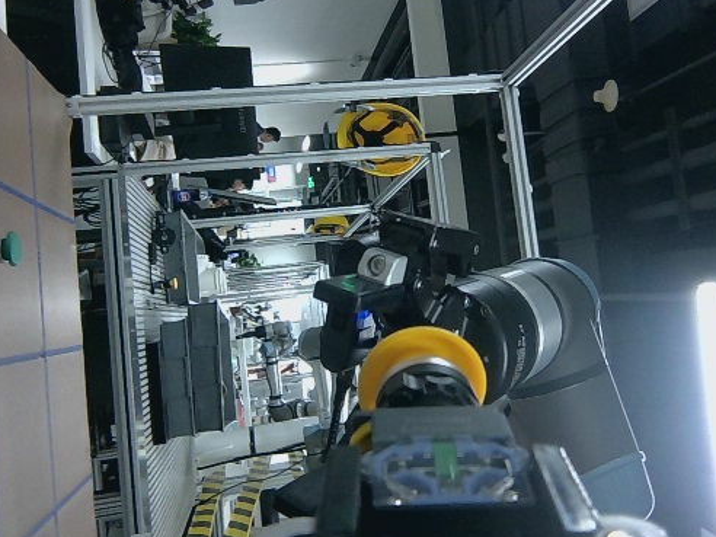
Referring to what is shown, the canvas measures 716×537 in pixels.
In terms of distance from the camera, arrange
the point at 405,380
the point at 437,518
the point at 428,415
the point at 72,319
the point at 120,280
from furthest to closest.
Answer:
the point at 120,280, the point at 72,319, the point at 405,380, the point at 428,415, the point at 437,518

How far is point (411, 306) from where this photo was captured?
1.106 feet

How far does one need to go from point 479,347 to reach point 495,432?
185 millimetres

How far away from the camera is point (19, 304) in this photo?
3.179ft

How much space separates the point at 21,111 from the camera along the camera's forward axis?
3.461 feet

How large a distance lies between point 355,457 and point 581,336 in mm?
338

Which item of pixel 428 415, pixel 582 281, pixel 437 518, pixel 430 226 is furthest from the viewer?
pixel 582 281

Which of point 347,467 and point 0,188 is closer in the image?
point 347,467

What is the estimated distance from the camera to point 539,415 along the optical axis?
483 millimetres

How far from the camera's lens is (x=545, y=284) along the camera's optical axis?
0.402 meters

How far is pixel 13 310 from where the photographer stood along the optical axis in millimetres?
947

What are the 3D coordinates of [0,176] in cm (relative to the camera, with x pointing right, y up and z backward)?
(-48.1, 12.4, -94.2)

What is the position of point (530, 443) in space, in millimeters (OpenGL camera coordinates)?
(126, -127, -495)

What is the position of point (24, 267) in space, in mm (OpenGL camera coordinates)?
(-477, 3, -1004)

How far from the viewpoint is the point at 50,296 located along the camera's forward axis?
110.3 cm

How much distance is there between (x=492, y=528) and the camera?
129 mm

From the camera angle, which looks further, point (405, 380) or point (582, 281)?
point (582, 281)

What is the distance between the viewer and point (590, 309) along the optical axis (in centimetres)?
45.1

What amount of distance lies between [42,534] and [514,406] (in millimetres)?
745

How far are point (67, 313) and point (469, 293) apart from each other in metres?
1.017

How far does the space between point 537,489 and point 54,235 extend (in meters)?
1.171

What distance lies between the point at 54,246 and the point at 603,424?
0.975 meters

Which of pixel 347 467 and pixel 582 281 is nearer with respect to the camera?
pixel 347 467
